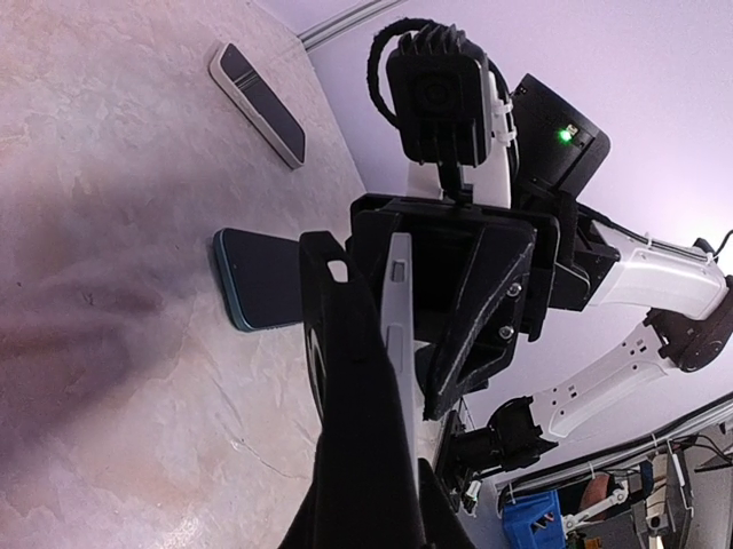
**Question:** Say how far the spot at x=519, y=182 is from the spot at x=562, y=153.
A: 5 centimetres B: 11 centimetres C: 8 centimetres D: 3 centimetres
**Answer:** D: 3 centimetres

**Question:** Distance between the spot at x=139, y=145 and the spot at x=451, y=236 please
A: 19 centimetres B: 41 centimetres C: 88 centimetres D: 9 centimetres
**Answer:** A: 19 centimetres

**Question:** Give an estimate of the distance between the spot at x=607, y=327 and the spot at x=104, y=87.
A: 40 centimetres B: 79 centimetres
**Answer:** B: 79 centimetres

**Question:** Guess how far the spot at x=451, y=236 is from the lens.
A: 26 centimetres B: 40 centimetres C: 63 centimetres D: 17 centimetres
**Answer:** D: 17 centimetres

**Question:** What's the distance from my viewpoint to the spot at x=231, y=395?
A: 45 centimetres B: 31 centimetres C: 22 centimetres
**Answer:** C: 22 centimetres

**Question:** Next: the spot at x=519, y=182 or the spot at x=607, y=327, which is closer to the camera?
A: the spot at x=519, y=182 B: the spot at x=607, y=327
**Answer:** A: the spot at x=519, y=182

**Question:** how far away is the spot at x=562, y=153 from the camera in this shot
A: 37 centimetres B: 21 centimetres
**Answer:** B: 21 centimetres

